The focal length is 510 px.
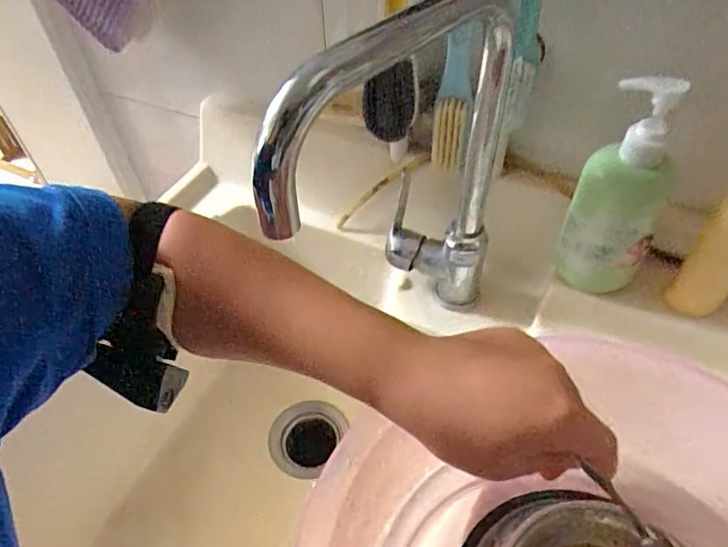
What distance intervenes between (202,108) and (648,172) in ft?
1.713

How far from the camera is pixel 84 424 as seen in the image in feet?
2.230

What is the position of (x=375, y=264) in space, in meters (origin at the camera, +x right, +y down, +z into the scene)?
(0.013, -0.011, 0.619)

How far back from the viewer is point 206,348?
29.8cm

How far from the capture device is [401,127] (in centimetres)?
53.0

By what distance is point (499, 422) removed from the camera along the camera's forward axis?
249 mm

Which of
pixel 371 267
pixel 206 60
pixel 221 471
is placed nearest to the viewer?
pixel 371 267

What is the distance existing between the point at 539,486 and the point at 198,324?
260mm

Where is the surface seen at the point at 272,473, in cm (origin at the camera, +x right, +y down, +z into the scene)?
(-12.5, 26.9, 68.7)

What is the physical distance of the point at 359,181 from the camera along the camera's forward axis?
78.9 centimetres

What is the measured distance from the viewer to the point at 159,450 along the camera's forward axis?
0.689m

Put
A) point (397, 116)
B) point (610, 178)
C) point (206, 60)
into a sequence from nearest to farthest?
point (610, 178) → point (397, 116) → point (206, 60)

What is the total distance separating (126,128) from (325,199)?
1.197 feet

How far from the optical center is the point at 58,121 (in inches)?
33.36

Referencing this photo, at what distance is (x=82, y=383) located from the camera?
691 millimetres

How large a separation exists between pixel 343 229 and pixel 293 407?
0.887 feet

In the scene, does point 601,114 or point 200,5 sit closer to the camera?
point 601,114

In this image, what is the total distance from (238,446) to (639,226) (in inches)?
22.05

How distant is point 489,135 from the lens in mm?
406

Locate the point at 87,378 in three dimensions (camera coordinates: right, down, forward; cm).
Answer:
(-38.8, 14.7, 69.6)

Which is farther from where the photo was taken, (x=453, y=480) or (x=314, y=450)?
(x=314, y=450)

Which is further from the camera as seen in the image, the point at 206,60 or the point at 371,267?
the point at 206,60
